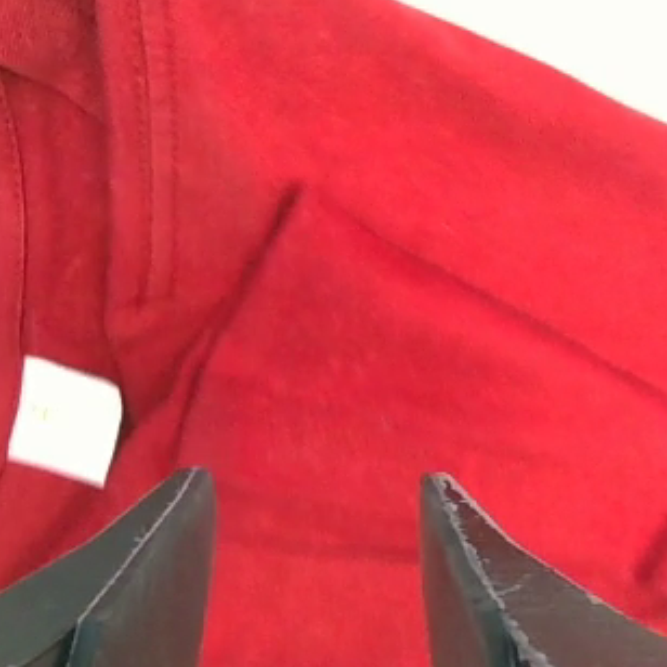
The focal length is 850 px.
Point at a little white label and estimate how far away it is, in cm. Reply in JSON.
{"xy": [66, 434], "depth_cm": 21.3}
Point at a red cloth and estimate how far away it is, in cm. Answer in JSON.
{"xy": [362, 254], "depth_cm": 22.4}
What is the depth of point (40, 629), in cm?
8.0
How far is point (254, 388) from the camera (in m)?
0.221
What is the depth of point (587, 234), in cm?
24.8
